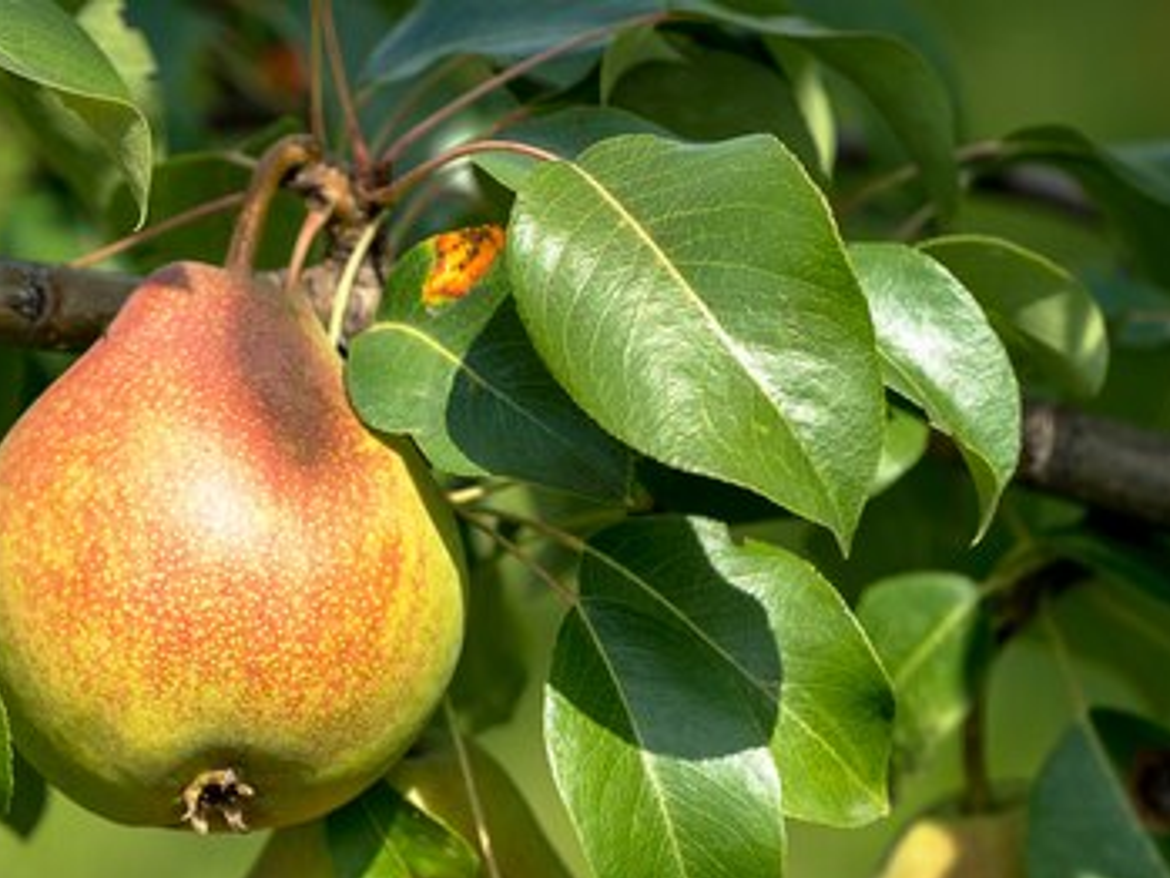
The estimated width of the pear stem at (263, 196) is 4 millimeters.
